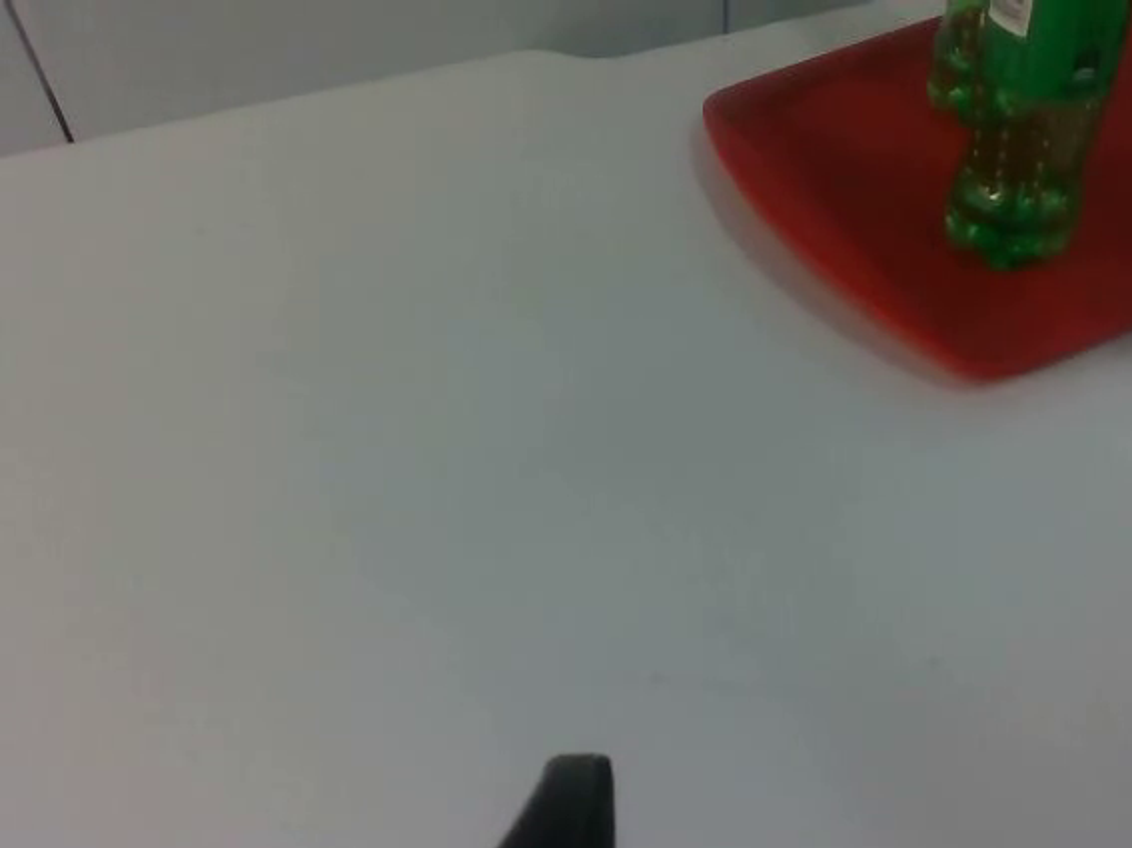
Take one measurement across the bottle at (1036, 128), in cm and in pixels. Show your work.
Real size ≈ 5.2 cm
Edges: (975, 116), (1093, 139)
Apparent size = √((1093 − 975)² + (139 − 116)²) = 120 px
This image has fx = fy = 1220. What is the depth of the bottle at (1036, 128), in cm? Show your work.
Depth = focal length × real size ÷ apparent size = 1220 × 5.2 ÷ 120 = 52.9 cm
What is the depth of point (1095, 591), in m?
0.476
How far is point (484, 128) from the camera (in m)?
0.693
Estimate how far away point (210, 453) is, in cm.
53.6
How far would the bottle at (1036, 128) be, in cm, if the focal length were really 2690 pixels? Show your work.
Depth = focal length × real size ÷ apparent size = 2690 × 5.2 ÷ 120 = 116.6 cm
